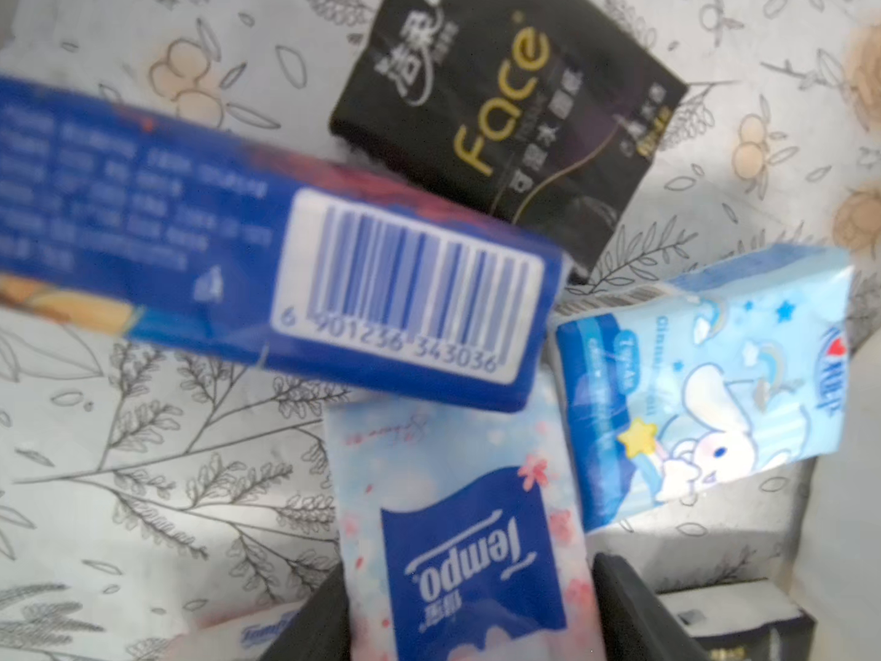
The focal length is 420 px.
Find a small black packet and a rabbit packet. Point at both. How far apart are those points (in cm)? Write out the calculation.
Small black packet: pixel (505, 98), depth ≈ 8.0 cm
Rabbit packet: pixel (702, 374), depth ≈ 9.2 cm
Difference in the image plane ≈ 6.8 cm
Depth difference = 9.2 − 8.0 = 1.2 cm
Total distance = √(difference in the image plane² + depth difference²) = √(6.8² + 1.2²) = 6.9 cm
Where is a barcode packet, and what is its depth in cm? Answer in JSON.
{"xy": [149, 228], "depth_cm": 5.1}
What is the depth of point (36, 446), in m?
0.099
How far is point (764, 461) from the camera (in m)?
0.100
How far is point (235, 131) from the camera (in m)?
0.095
